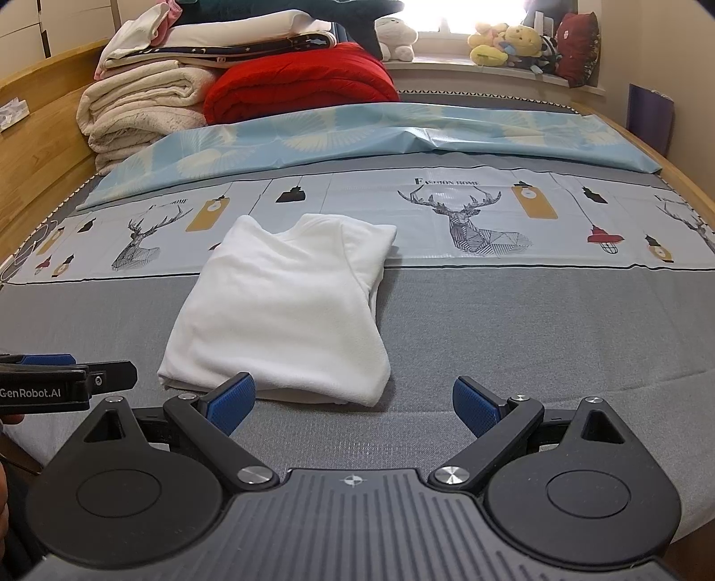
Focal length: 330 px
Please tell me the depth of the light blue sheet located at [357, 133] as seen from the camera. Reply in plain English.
It's roughly 75cm from the lens.
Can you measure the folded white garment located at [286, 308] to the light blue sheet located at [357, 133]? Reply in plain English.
That's roughly 59cm.
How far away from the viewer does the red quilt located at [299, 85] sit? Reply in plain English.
I'd say 77cm.
